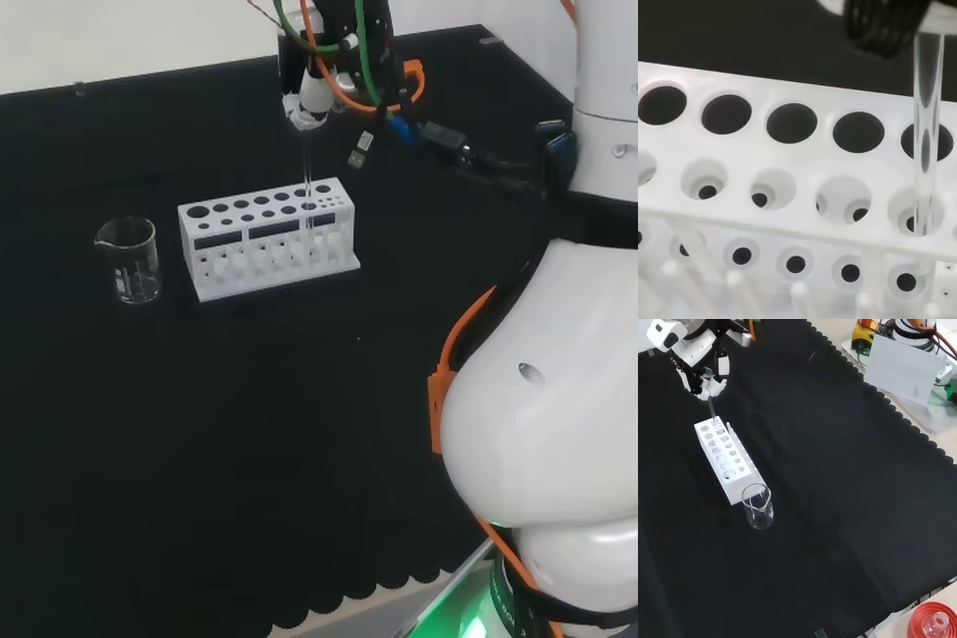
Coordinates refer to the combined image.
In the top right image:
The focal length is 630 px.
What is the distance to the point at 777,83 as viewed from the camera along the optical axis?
0.926 ft

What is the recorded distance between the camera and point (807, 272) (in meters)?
0.327

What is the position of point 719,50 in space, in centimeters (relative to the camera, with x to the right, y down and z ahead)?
(-4.8, -6.9, 41.0)

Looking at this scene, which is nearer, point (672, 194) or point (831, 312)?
point (672, 194)

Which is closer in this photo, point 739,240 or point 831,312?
point 831,312

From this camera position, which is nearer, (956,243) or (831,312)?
(956,243)

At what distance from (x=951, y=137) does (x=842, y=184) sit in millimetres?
50

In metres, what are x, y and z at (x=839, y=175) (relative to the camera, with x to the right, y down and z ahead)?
(0.017, 0.007, 0.256)

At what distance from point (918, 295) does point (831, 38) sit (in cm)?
17.7

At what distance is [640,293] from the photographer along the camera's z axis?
30.0cm

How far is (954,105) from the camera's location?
26.7 centimetres

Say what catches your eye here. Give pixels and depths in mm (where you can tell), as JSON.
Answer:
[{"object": "white test tube rack", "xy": [795, 216], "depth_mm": 249}, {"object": "clear glass rod", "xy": [927, 133]}]

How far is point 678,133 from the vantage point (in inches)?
10.78

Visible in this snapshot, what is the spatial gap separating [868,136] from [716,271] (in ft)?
0.393

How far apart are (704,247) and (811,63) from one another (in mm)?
156

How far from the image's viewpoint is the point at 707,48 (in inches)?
16.23

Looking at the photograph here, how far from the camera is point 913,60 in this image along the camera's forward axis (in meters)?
0.392

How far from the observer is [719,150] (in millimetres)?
268
